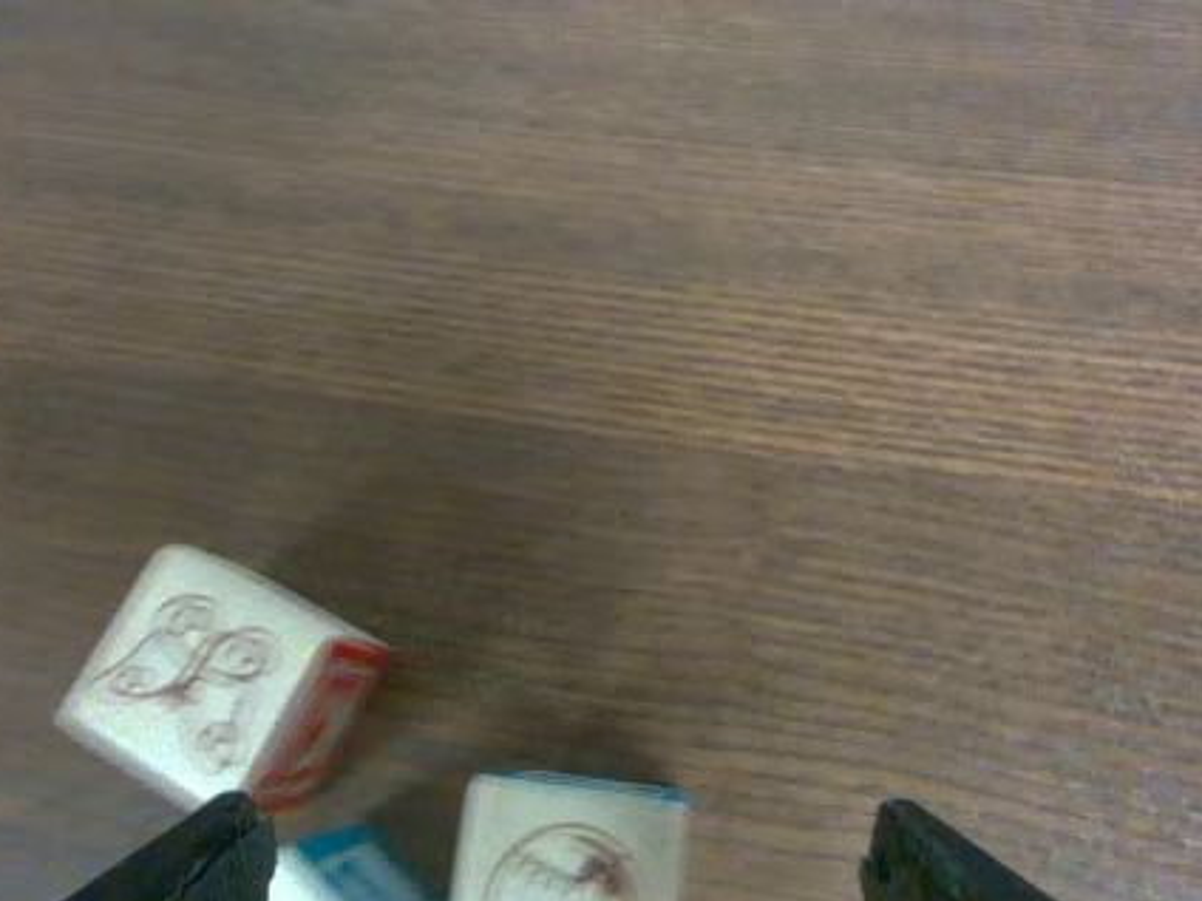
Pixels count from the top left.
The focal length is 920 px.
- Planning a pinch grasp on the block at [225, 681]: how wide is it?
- I'd estimate 4.0 centimetres.
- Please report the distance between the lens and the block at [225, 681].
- Maybe 13.3 centimetres.
